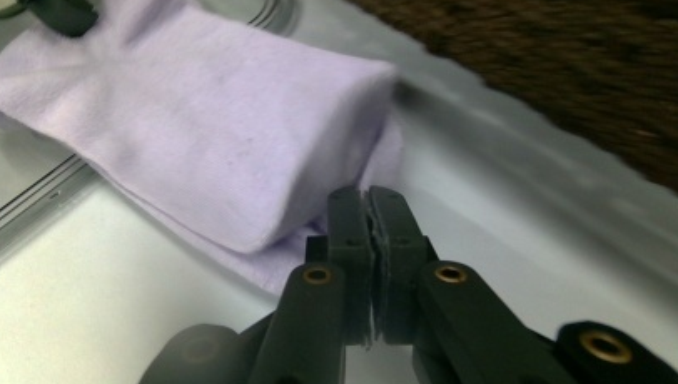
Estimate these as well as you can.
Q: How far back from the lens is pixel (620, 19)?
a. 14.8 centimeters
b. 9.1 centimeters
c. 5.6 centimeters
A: b
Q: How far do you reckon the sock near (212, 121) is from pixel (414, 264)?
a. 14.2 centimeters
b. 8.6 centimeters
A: b
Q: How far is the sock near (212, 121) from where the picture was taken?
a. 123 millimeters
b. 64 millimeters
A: a
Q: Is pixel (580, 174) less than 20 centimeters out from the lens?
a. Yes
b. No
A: a
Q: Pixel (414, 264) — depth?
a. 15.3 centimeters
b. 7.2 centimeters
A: b
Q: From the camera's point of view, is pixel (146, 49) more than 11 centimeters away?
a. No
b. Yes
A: b
